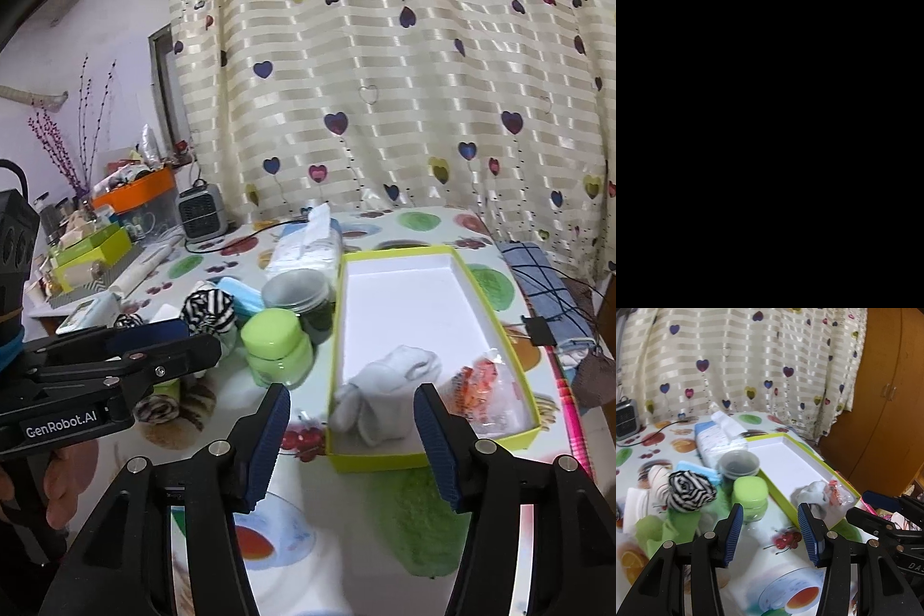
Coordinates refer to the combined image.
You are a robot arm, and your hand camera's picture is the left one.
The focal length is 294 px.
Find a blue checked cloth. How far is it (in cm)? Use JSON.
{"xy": [542, 288], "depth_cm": 59.2}
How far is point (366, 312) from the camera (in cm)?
33.3
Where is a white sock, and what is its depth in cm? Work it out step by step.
Position in the image: (389, 388)
Opposite edges: (360, 438), (407, 346)
Apparent size = √((407 - 360)² + (438 - 346)²) = 103 px
Actual size ≈ 7.3 cm
Depth = focal length × actual size / apparent size = 294 × 7.3 / 103 = 20.8 cm
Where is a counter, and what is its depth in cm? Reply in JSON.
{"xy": [304, 479], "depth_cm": 19.3}
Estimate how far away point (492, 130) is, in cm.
55.5
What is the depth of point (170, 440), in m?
0.223
